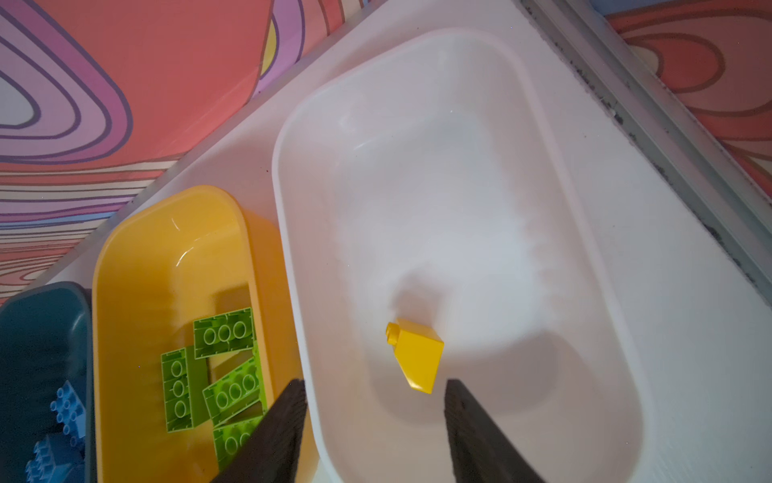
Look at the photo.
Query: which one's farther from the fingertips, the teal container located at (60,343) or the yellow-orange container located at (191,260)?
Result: teal container
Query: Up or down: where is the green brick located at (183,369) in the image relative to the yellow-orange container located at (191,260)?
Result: down
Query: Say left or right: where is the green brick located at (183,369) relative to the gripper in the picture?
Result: left
